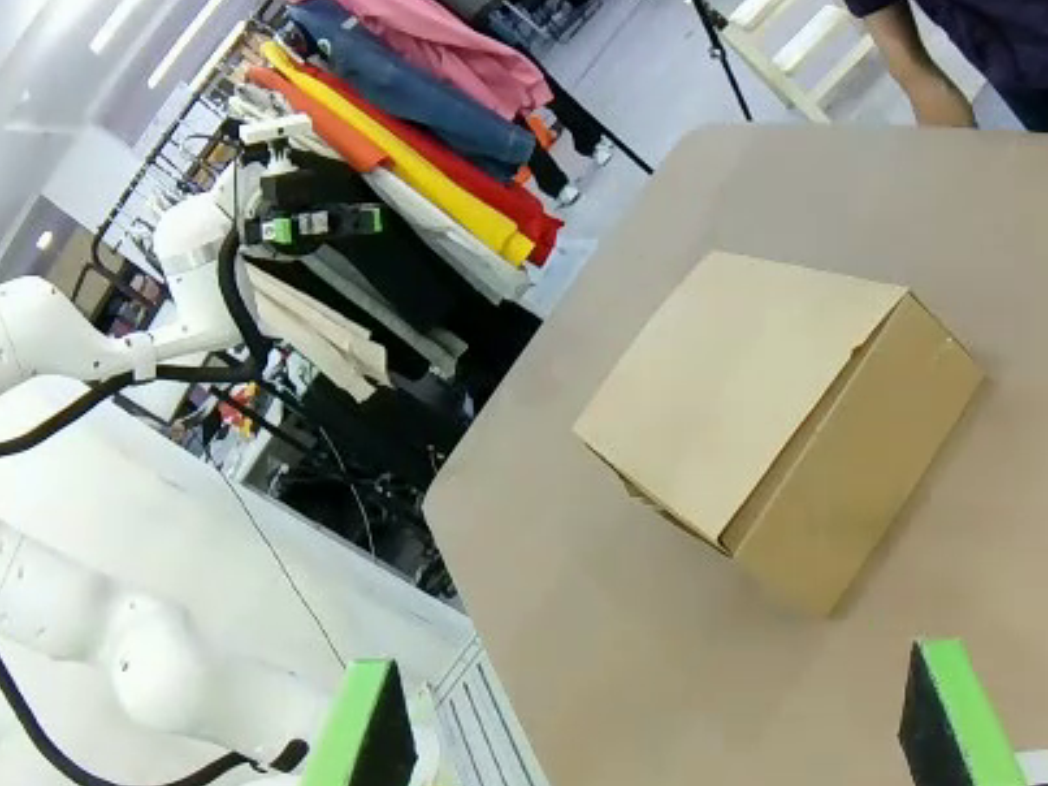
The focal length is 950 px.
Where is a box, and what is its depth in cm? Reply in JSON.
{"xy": [786, 399], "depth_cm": 53.3}
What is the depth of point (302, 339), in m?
2.044
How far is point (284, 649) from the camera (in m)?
1.981
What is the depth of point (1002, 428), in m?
0.523
